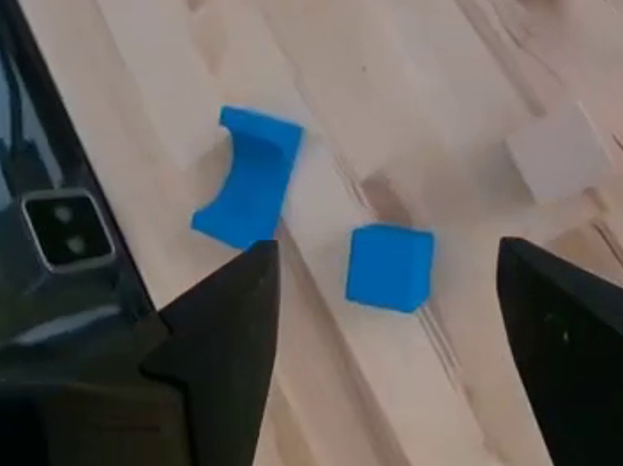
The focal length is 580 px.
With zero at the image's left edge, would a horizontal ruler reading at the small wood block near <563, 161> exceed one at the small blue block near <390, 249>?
yes
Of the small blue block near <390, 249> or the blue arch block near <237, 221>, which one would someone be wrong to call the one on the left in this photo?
the small blue block
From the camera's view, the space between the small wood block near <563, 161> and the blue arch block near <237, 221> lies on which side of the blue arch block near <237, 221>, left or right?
right
